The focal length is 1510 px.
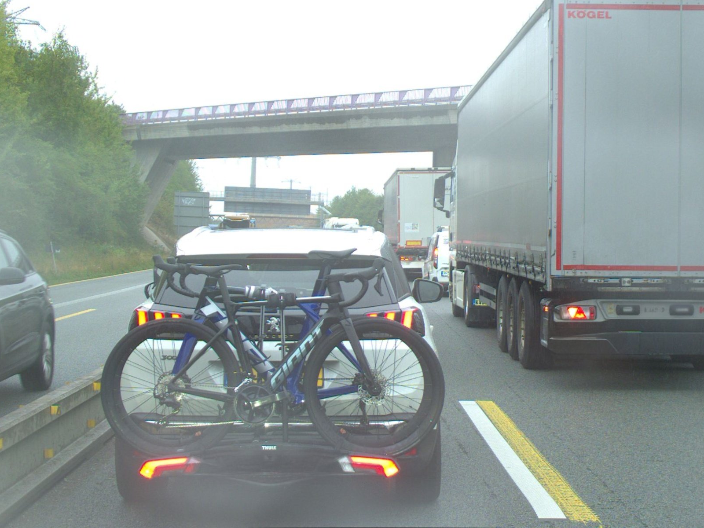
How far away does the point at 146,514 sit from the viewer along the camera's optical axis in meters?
7.13

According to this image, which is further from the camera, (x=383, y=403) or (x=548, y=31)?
(x=548, y=31)

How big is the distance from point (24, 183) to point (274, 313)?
47.8 metres

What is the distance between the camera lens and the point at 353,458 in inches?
281

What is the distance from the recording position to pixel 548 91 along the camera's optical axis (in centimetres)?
1461

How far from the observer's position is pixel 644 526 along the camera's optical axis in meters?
8.00

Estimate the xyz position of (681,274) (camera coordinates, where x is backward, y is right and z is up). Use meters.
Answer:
(-14.55, 3.19, -0.10)

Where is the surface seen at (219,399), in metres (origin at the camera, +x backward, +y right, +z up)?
(-7.74, -0.68, -0.69)

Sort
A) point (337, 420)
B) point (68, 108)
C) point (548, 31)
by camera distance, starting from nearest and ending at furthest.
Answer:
point (337, 420) < point (548, 31) < point (68, 108)

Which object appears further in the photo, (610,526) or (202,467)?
(610,526)

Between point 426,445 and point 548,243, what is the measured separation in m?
7.79

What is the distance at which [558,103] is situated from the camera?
14.6m

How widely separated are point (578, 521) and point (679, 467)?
228cm

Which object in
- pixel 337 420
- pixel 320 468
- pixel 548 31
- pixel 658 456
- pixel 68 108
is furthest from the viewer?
pixel 68 108

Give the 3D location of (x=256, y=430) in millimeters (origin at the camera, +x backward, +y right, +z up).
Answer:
(-7115, -451, -780)

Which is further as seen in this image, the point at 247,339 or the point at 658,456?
the point at 658,456

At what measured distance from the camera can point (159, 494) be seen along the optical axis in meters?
7.15

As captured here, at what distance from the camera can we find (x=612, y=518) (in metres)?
8.18

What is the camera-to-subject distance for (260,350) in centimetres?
731

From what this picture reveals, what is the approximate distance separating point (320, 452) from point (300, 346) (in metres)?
0.51

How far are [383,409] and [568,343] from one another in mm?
7772

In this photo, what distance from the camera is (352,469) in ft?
23.3

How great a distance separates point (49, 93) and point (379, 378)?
2741 inches
